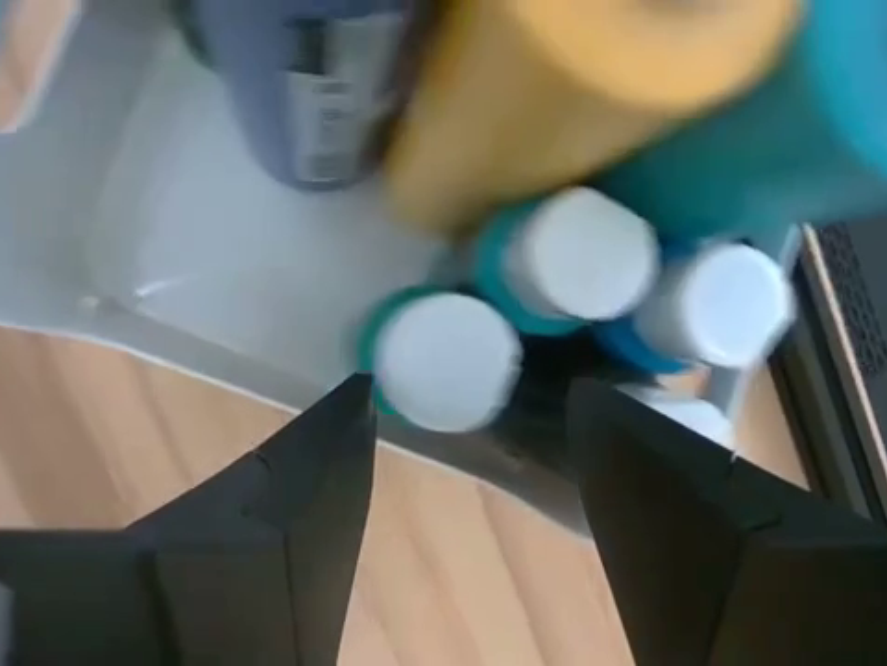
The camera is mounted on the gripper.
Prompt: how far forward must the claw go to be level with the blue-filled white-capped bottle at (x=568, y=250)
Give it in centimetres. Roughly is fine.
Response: Something like 2 centimetres.

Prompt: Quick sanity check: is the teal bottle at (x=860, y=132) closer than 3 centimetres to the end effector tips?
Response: No.

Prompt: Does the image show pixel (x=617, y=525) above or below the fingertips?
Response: Pixel (x=617, y=525) appears below the fingertips in the image.

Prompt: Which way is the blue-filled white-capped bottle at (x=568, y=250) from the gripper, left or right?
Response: Right, judging by the image.

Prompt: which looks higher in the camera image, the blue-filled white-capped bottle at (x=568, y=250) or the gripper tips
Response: The blue-filled white-capped bottle at (x=568, y=250) is higher in the camera image.

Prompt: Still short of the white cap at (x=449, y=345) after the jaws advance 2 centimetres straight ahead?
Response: No.

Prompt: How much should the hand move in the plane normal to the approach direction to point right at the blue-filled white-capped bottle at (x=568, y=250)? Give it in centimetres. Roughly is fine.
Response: The gripper should go 2 centimetres to the right and 3 centimetres up.

